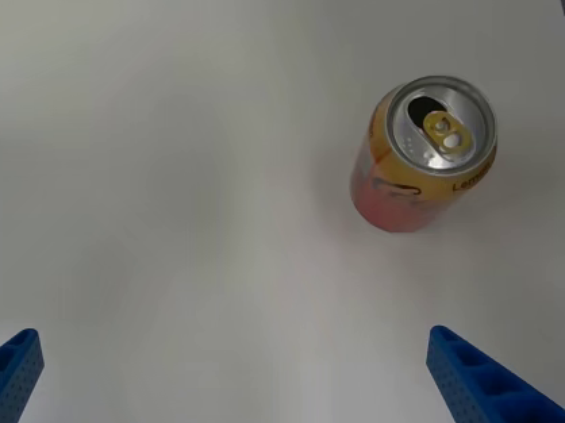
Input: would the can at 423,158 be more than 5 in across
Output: No.
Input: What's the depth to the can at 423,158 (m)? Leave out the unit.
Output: 0.264
